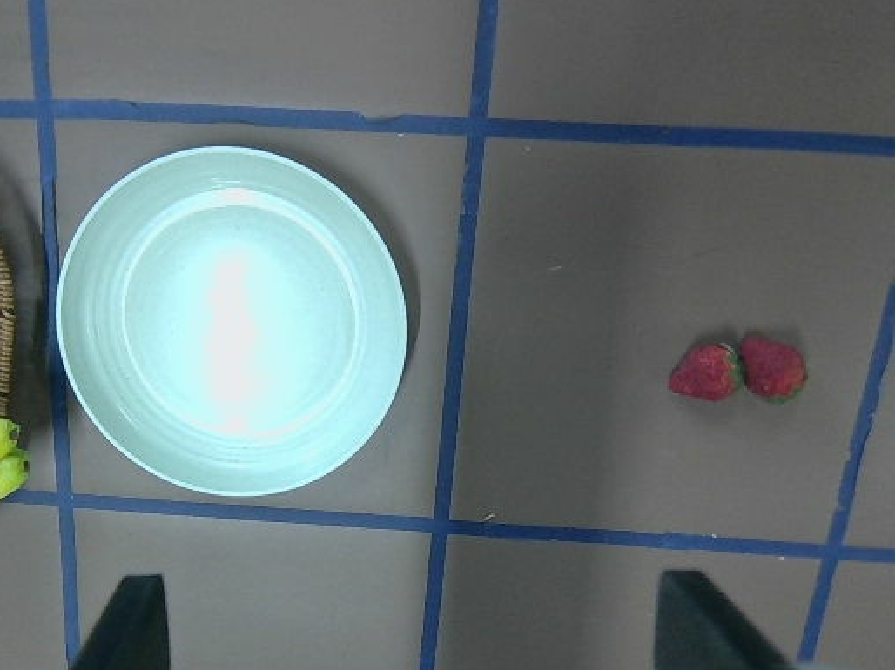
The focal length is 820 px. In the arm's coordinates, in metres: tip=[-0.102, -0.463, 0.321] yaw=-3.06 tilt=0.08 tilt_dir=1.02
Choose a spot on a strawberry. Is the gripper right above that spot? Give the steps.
Strawberry: at (707, 375)
Spot straight below the gripper: (410, 308)
Gap right in the picture ≈ 0.163 m
Gap up in the picture ≈ -0.034 m
Picture right, in the arm's axes = (cos(yaw), sin(yaw)) = (cos(-3.06), sin(-3.06)) = (-0.997, -0.082)
Picture up, in the arm's axes = (-sin(yaw), cos(yaw)) = (0.082, -0.997)
Move = gap right * picture right + gap up * picture up = 0.163 * (-0.997, -0.082) + (-0.034) * (0.082, -0.997) = (-0.165, 0.021) m
Goal = tip + move = (-0.102, -0.463) + (-0.165, 0.021) = (-0.267, -0.442) m
Distance to move = sqrt((-0.165)^2 + 0.021^2) = 0.166 m
Lined up (within 0.02 m)? 0.166 >= 0.02, so no
